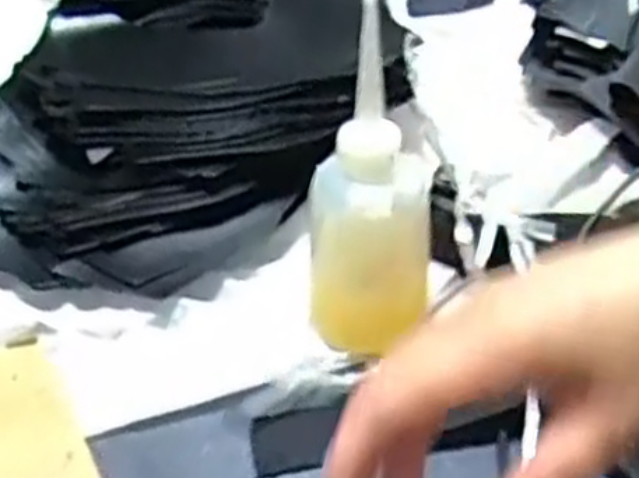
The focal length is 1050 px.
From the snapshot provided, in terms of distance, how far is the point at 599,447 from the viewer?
283 mm

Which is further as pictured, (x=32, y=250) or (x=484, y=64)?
(x=484, y=64)

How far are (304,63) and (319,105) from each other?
0.138 feet

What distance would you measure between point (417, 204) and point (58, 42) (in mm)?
235

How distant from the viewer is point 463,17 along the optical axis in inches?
29.82

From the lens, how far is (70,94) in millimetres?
592

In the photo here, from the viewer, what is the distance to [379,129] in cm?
49.1

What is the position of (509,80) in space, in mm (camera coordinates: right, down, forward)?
(141, -117, 762)

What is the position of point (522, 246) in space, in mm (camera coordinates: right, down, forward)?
(103, 4, 529)

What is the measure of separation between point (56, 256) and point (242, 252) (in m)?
0.095

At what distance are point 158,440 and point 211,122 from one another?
166 mm

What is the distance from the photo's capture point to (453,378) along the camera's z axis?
0.288m

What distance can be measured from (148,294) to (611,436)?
31.4 centimetres

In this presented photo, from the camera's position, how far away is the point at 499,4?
0.766m

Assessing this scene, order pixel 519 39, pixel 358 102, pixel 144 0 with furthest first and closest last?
pixel 519 39 > pixel 144 0 > pixel 358 102

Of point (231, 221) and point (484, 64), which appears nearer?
point (231, 221)

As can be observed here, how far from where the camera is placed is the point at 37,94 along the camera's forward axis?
60.1 cm

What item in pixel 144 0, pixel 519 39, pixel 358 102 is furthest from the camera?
pixel 519 39

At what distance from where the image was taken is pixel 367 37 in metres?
0.464

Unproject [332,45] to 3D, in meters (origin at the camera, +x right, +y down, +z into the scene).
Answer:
(0.008, -0.119, 0.639)

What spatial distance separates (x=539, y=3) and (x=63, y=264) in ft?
1.059

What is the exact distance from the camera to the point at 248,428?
504 millimetres

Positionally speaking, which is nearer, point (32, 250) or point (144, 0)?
point (32, 250)
